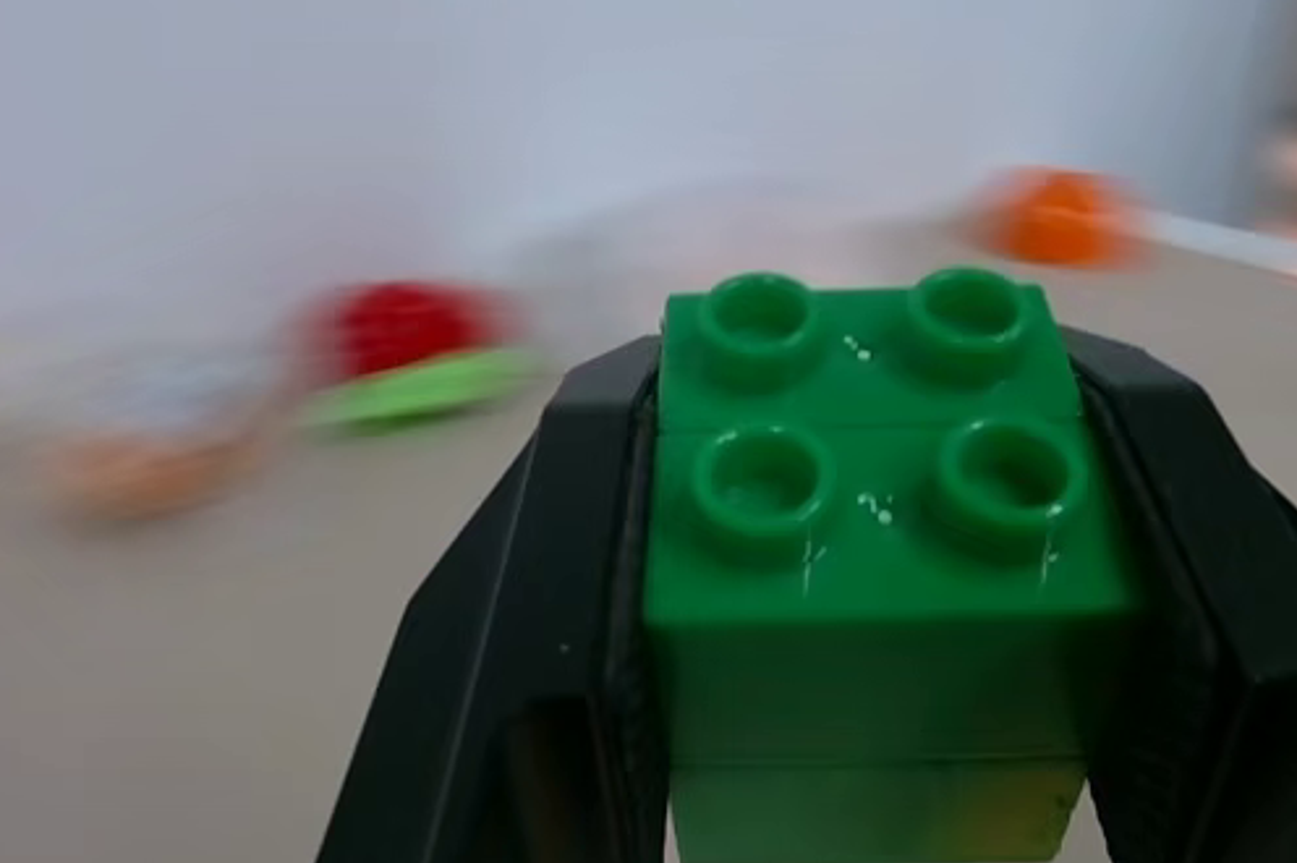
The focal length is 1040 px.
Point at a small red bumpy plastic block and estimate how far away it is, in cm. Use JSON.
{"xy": [890, 600], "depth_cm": 6.4}
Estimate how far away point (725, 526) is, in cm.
6.4
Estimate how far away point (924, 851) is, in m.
0.084
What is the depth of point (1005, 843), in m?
0.082
